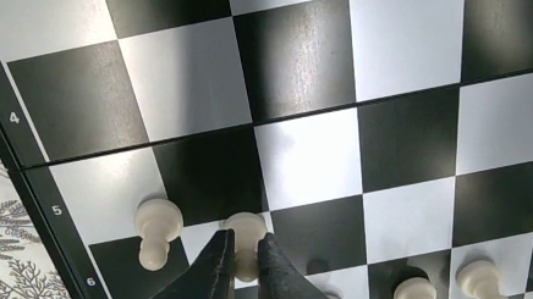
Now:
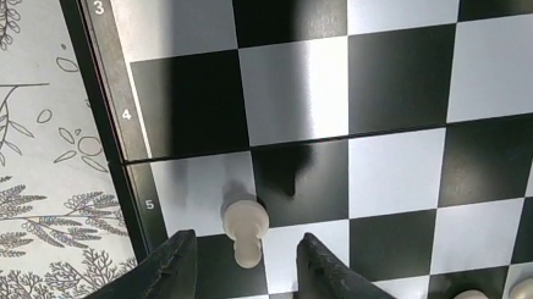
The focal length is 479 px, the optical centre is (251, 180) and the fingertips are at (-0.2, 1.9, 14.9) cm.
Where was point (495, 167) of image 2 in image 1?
[419, 146]
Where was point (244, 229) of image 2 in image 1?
[153, 230]
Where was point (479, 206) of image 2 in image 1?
[408, 189]
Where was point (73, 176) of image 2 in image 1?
out of view
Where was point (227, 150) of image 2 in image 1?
[129, 147]
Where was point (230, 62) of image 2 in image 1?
[113, 54]
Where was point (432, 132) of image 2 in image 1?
[342, 113]
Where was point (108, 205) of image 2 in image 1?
[25, 214]
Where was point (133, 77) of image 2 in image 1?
[13, 78]
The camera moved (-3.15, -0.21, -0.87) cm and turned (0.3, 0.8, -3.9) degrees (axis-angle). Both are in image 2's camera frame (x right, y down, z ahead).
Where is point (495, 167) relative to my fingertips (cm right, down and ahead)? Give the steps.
Same point in image 1: (419, 146)
Lens distortion: small
With the camera's turn undone = (419, 146) rotated by (-0.3, -0.8, 3.9) degrees = (413, 160)
Shift in x = 413 − 495 = -82 px
Pixels from centre = 413 − 251 = 162 px
Depth = (focal length × move right − pixels from centre × move ahead) ÷ shift = (479 × (-3.15) − 162 × (-0.87)) ÷ (-82) = (-1508.85 − (-140.94)) ÷ (-82) = -1367.91 ÷ (-82) = 16.7 cm
Right of the camera = (x − centre x) × depth ÷ focal length = (495 − 251) × 16.7 ÷ 479 = 8.5 cm
Down from the camera = (y − centre y) × depth ÷ focal length = (167 − 180) × 16.7 ÷ 479 = -0.5 cm
Offset = (right, down, depth) − fingertips = (8.5, -0.5, 16.7) − (-0.2, 1.9, 14.9) = (8.7, -2.4, 1.8) cm
Would closing now pinch that exact spot? no
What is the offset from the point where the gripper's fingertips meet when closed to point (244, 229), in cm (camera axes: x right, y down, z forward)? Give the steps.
Same point in image 1: (153, 230)
Lens distortion: small
With the camera's turn undone = (153, 230) rotated by (-0.3, -0.8, 3.9) degrees = (143, 226)
Shift in x = 143 − 244 = -101 px
Pixels from centre = 143 − 251 = -108 px
Depth = (focal length × move right − pixels from centre × move ahead) ÷ shift = (479 × (-3.15) − (-108) × (-0.87)) ÷ (-101) = (-1508.85 − 93.96) ÷ (-101) = -1602.81 ÷ (-101) = 15.9 cm
Right of the camera = (x − centre x) × depth ÷ focal length = (244 − 251) × 15.9 ÷ 479 = -0.2 cm
Down from the camera = (y − centre y) × depth ÷ focal length = (229 − 180) × 15.9 ÷ 479 = 1.6 cm
Offset = (right, down, depth) − fingertips = (-0.2, 1.6, 15.9) − (-0.2, 1.9, 14.9) = (0.0, -0.3, 1.0) cm
Would closing now pinch that exact spot? maybe
